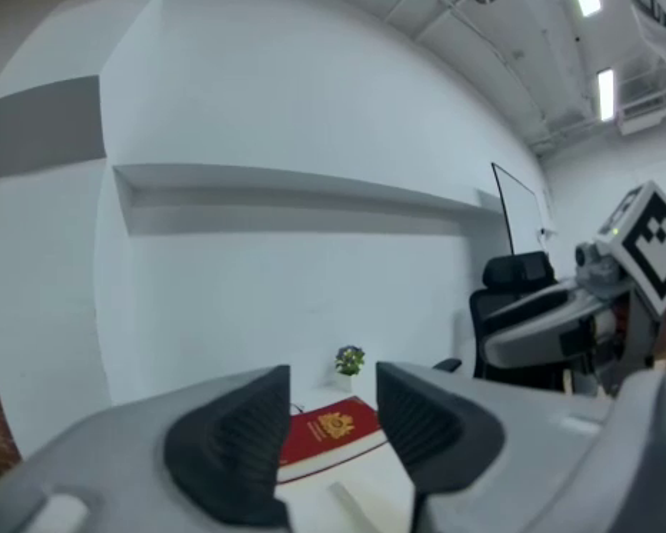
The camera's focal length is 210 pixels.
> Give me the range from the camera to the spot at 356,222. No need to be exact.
Seen from the camera, the spot at 356,222 lies at a depth of 85 cm.
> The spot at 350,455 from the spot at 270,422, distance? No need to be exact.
The spot at 350,455 and the spot at 270,422 are 43 cm apart.
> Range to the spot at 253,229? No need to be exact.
Along the camera's viewing axis, the spot at 253,229 is 65 cm out.
